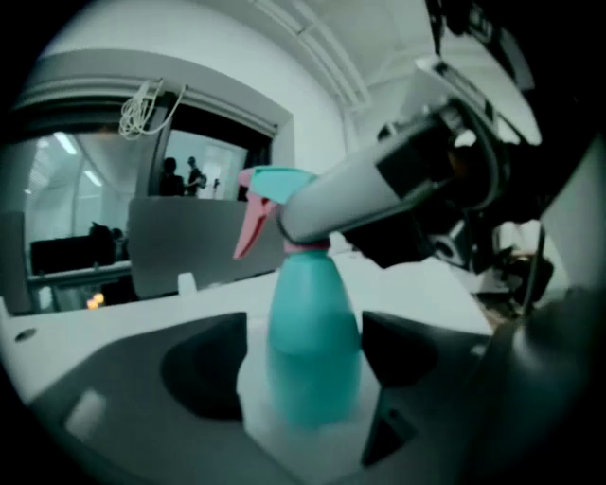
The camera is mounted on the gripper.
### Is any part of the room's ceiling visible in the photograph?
Yes, it is.

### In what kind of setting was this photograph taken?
The photograph was taken indoors, in a room with pale walls.

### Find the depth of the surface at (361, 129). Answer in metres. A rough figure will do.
1.73 m.

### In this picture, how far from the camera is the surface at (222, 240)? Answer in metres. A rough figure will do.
0.37 m.

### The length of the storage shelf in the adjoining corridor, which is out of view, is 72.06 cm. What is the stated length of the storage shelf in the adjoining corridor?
The stated length of the storage shelf is 72.06 cm.

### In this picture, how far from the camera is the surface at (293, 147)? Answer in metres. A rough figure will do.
0.85 m.

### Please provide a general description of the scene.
A wide-angle camera with dark, rounded edges looks out over a white surface towards a teal bottle with a pink trigger, which stands between two dark gripper fingers. A grey and black mechanical arm reaches in from the right. Behind them are pale walls, a bundle of white cable and large window-like openings through which dark figures can be seen.

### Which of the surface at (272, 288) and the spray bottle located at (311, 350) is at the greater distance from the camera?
The surface at (272, 288).

